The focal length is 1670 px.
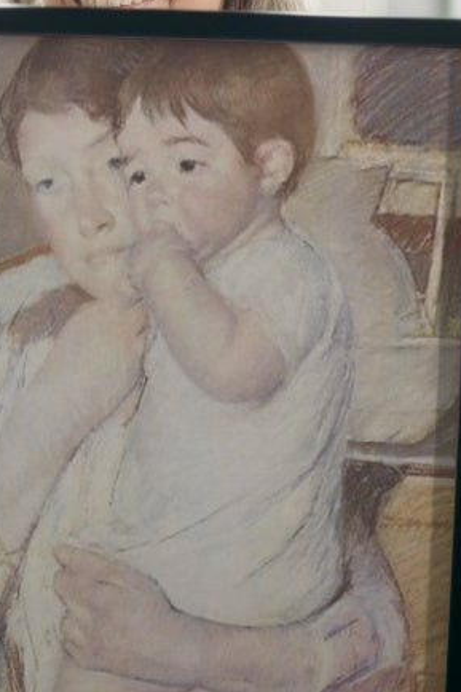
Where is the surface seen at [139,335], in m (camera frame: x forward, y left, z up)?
(0.97, 0.05, 0.01)

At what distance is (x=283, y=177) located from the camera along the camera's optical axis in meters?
0.97

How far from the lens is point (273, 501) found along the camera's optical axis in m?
0.98

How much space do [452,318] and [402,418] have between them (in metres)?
0.06

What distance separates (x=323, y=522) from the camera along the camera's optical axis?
0.98 meters

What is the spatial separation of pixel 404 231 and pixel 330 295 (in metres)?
0.06

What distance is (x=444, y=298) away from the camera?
97 cm

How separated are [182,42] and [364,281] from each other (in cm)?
17

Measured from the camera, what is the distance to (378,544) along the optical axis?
0.98 metres

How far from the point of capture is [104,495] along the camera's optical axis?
0.98 metres

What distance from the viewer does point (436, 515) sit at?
0.98 meters

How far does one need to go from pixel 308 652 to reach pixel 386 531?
0.08m

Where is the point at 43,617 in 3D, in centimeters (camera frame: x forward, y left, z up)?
(98, 11, -16)

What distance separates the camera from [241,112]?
958 millimetres

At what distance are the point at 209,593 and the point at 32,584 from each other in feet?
0.34

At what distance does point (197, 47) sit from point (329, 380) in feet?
0.68

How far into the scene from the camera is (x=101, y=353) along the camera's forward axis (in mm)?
975

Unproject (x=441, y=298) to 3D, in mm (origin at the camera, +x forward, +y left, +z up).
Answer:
(972, -121, 27)
